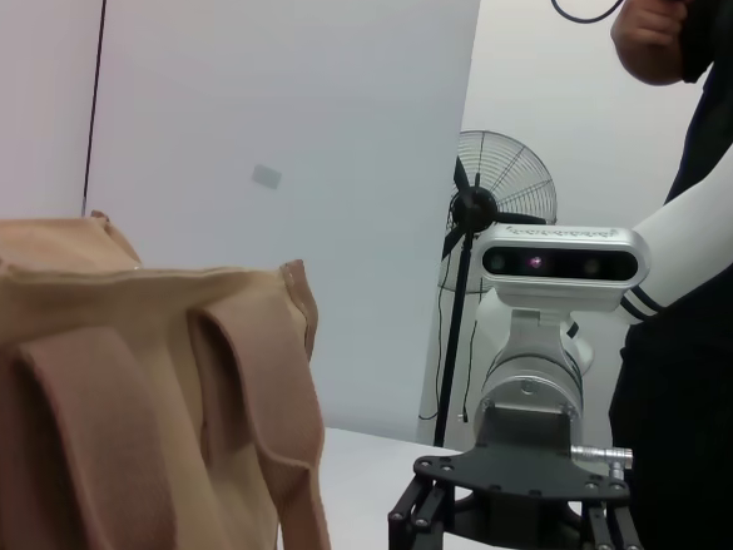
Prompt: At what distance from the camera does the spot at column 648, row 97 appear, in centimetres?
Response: 251.2cm

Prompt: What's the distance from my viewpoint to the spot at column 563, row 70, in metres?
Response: 2.533m

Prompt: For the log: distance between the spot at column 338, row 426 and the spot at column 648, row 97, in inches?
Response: 79.4in

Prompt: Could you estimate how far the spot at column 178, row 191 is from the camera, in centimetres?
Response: 88.6cm

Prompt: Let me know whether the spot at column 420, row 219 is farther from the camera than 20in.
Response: yes

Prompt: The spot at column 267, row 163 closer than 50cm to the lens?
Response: no

